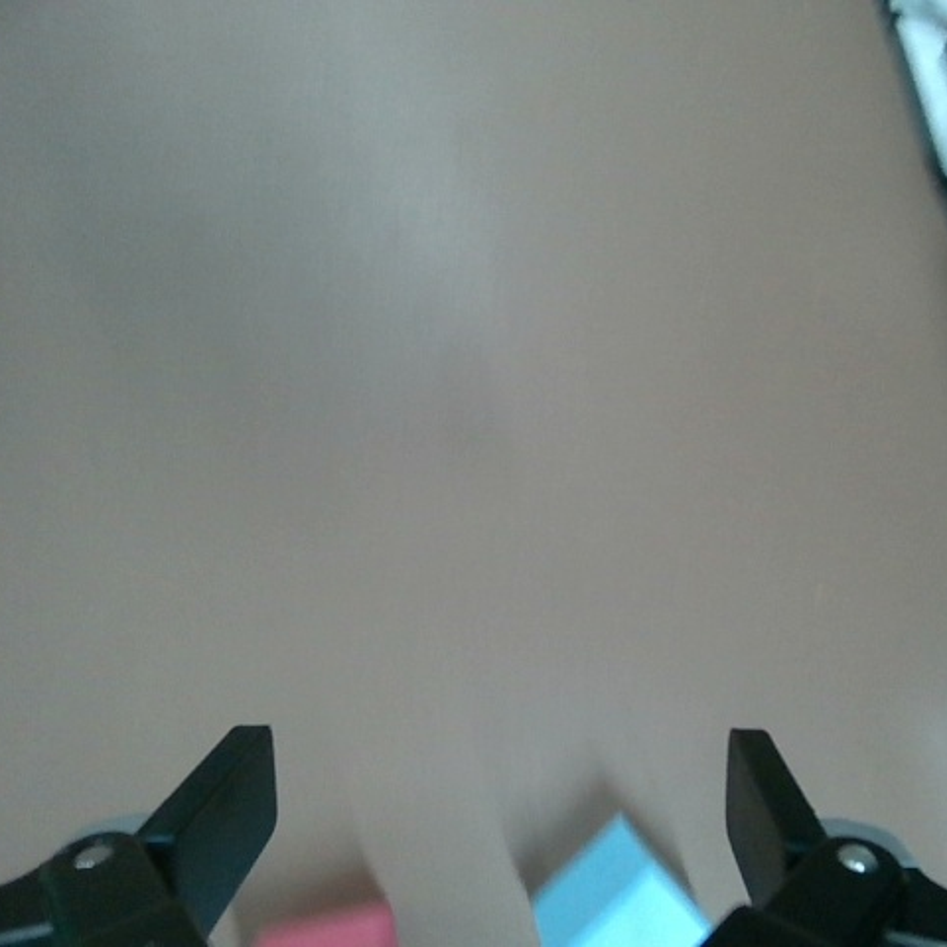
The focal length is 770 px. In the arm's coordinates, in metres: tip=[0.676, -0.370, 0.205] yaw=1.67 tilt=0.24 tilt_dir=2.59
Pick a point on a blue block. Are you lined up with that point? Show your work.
Blue block: pixel (610, 898)
Spot straight below the gripper: (466, 654)
Error right in the picture ≈ 0.059 m
Error up in the picture ≈ -0.100 m
Picture right, in the arm's axes = (cos(yaw), sin(yaw)) = (cos(1.67), sin(1.67)) = (-0.099, 0.995)
Picture up, in the arm's axes = (-sin(yaw), cos(yaw)) = (-0.995, -0.099)
Move = error right × picture right + error up × picture up = 0.059 × (-0.099, 0.995) + (-0.100) × (-0.995, -0.099) = (0.094, 0.069) m
New position = tip + move = (0.676, -0.370) + (0.094, 0.069) = (0.770, -0.301) m
Distance to move = √(0.094² + 0.069²) = 0.117 m
Lined up (within 0.02 m)? 0.117 ≥ 0.02, so no
